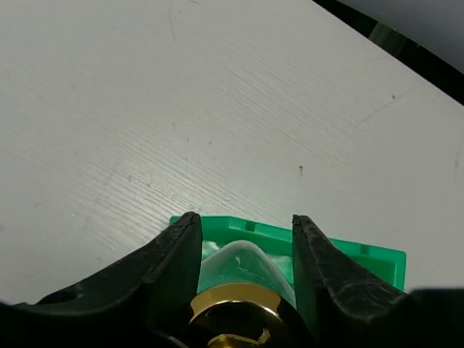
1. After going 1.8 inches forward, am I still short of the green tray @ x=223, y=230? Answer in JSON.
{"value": true}
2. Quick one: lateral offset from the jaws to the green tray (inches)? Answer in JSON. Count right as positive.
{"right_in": -0.9}
